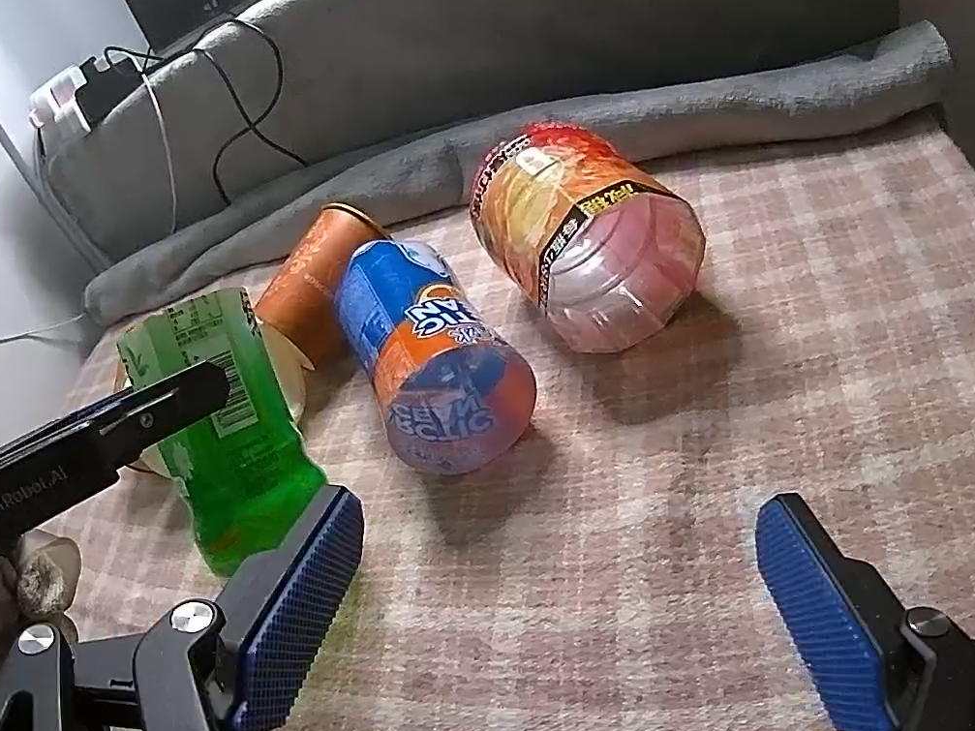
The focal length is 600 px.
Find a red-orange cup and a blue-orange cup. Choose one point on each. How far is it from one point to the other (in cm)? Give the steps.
Red-orange cup: pixel (590, 241), depth ≈ 23.3 cm
Blue-orange cup: pixel (440, 357), depth ≈ 21.9 cm
Gap across the image ≈ 7.2 cm
Depth gap = 23.3 - 21.9 = 1.4 cm
Distance = sqrt(gap across the image^2 + depth gap^2) = sqrt(7.2^2 + 1.4^2) = 7.3 cm
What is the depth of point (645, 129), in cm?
35.7
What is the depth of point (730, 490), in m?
0.208
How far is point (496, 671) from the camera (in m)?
0.187
